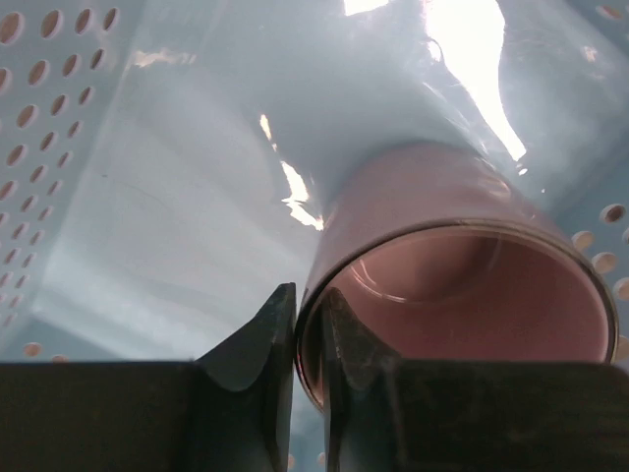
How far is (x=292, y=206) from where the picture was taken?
7.72 inches

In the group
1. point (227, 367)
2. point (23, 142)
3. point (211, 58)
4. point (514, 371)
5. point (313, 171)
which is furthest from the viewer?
point (313, 171)

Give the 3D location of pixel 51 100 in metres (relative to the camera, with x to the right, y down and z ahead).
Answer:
(-0.090, -0.046, 0.144)

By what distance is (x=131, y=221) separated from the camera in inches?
8.12

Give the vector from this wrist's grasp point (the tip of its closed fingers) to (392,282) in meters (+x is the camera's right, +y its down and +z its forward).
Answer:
(0.038, 0.002, 0.035)

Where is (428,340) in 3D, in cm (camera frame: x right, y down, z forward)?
(4.5, 4.1, 16.8)

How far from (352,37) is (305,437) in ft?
0.77

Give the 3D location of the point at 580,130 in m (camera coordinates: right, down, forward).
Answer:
(0.108, -0.043, 0.173)

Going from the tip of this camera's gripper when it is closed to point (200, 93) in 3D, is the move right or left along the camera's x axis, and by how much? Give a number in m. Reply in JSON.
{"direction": "left", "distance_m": 0.043}

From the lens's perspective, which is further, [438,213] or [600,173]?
[600,173]

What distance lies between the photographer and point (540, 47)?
0.513 ft

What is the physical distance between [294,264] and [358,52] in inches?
4.00

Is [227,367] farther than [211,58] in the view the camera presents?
No

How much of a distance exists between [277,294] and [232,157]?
84 millimetres

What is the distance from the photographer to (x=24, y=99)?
13.2cm

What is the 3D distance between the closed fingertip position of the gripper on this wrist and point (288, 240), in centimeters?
6.0

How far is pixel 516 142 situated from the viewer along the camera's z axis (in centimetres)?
17.5

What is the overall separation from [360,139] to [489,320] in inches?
3.48

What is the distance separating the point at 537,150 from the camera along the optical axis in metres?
0.18

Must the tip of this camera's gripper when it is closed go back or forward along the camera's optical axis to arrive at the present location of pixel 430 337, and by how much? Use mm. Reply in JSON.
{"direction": "forward", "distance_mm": 19}

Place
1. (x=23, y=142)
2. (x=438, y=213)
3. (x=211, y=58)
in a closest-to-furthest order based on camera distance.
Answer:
(x=438, y=213), (x=23, y=142), (x=211, y=58)

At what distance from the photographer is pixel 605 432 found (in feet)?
0.10

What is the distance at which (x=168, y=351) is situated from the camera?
251 mm

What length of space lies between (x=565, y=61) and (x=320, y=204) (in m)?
0.11

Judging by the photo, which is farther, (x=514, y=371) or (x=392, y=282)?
(x=392, y=282)

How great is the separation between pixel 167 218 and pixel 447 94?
137mm

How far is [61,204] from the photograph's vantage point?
194 millimetres
